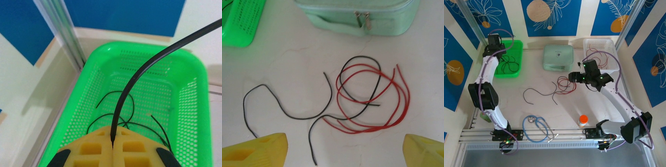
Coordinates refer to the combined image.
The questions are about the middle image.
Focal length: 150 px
the mint-green zipped pouch near (x=355, y=11) position wrt fingertips - Right by 18 millimetres, then up by 73 millimetres, then forward by 225 millimetres.
